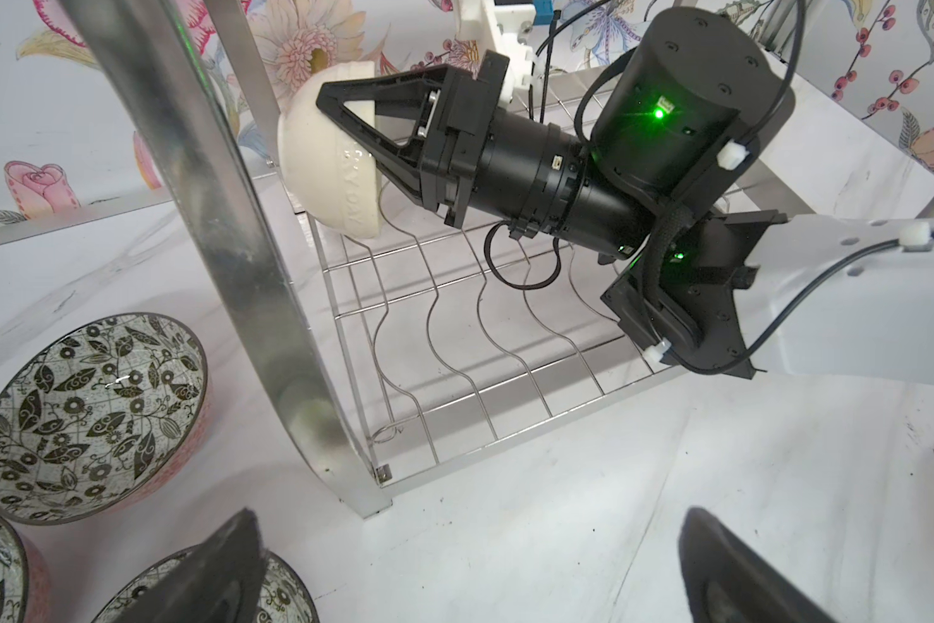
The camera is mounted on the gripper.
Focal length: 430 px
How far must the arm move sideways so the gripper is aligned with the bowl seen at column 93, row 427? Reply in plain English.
Roughly 24.7 cm left for the bowl seen at column 93, row 427.
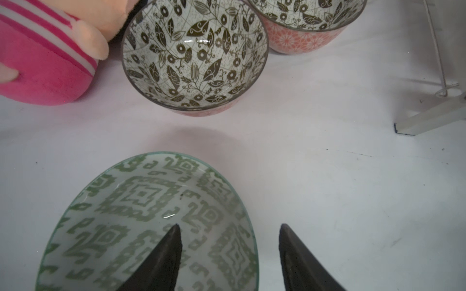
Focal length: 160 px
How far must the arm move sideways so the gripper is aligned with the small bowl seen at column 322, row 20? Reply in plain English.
Roughly 11.1 cm right for the small bowl seen at column 322, row 20.
